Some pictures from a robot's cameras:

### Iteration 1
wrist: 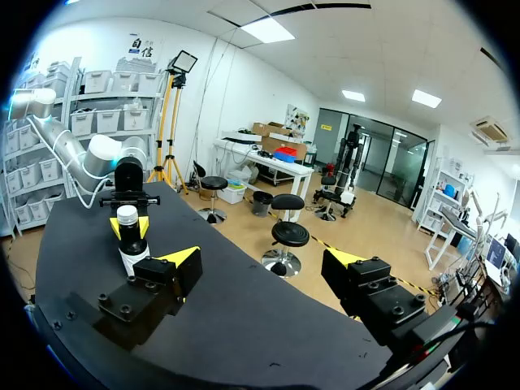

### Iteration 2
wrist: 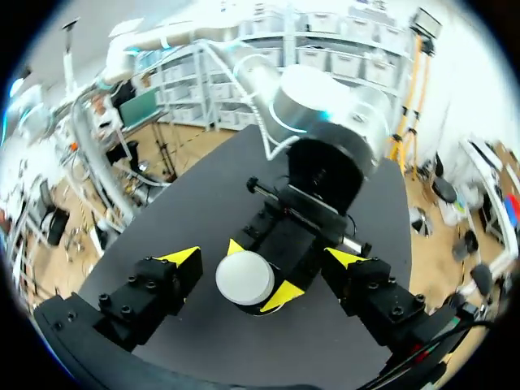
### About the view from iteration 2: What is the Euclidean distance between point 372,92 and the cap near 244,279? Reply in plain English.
They're about 0.32 m apart.


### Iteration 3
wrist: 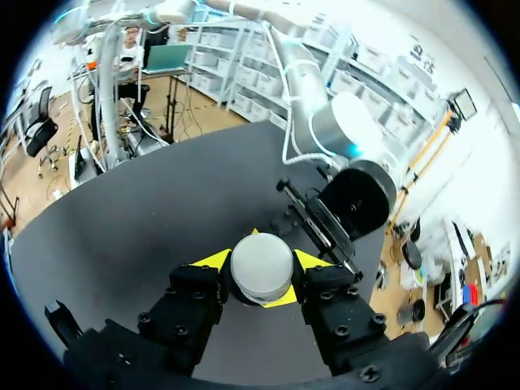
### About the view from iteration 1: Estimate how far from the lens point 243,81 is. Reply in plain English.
2.67 m from the camera.

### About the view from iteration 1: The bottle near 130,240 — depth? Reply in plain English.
That's 0.22 m.

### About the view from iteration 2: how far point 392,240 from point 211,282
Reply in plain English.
It comes to 0.41 m.

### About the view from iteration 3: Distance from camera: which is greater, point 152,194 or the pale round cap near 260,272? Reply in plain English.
It's point 152,194.

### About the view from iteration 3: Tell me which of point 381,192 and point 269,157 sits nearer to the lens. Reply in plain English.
Point 381,192 is the nearer one.

